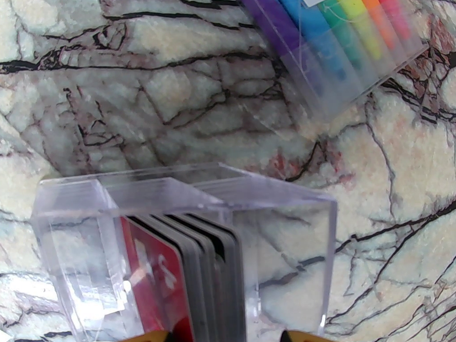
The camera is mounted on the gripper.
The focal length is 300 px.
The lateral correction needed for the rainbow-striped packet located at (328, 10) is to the right.
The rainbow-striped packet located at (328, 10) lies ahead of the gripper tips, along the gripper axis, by 8.8 cm.
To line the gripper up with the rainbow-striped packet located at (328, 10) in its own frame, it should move 4.6 cm to the right and 9.9 cm up.
